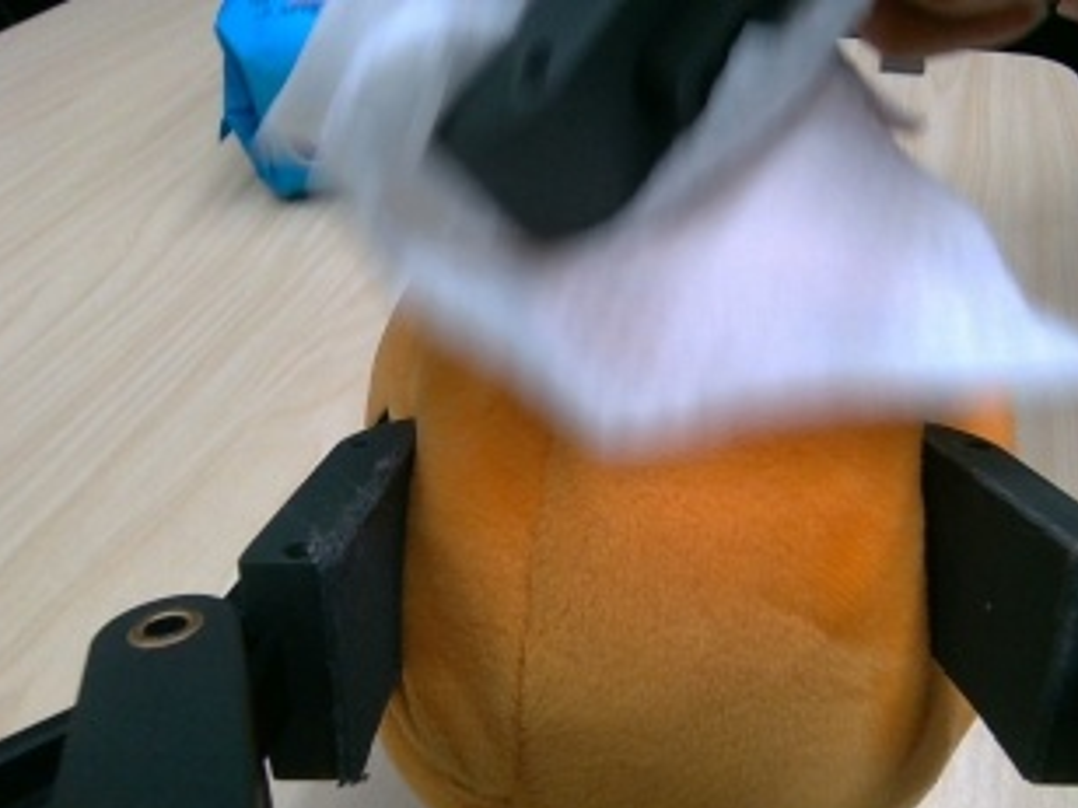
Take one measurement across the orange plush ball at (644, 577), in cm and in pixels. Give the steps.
True size ≈ 5.6 cm
Edges: (404, 577), (922, 577)
Size in the image = 922 − 404 = 518 px
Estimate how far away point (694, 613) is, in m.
0.071
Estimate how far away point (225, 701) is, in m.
0.055
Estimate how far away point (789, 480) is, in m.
0.077
